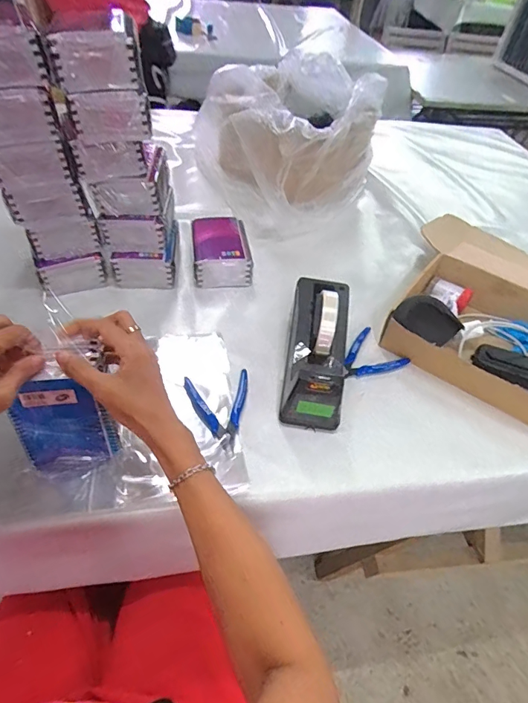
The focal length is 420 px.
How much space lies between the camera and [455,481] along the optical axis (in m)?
0.516

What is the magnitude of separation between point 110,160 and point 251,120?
0.303 metres

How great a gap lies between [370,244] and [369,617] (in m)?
0.957

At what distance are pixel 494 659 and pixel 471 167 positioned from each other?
1.253 metres

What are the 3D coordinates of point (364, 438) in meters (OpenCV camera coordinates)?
(0.128, 0.112, 0.537)

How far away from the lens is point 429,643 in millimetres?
1071

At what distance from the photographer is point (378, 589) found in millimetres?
1142

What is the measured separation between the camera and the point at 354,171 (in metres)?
0.899

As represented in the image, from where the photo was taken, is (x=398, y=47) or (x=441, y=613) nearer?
(x=441, y=613)

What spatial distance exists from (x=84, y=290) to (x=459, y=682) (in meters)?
1.228

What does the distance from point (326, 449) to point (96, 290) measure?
1.395 ft

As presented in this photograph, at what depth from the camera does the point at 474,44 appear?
203.2cm

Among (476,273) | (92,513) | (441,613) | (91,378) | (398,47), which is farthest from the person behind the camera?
(398,47)

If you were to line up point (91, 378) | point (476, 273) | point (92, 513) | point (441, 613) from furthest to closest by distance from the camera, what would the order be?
point (441, 613), point (476, 273), point (92, 513), point (91, 378)

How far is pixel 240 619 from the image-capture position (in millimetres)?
322

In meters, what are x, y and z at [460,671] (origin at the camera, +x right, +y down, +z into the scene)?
(0.485, 0.790, 1.034)

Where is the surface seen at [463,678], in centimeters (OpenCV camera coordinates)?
(48.8, 79.8, 102.3)

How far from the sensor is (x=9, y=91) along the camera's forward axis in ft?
1.394

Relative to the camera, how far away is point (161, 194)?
24.03 inches

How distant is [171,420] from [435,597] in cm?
110.4

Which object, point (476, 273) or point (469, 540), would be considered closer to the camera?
point (476, 273)

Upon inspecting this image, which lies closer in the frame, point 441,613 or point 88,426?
point 88,426

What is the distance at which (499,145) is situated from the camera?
119.8 centimetres
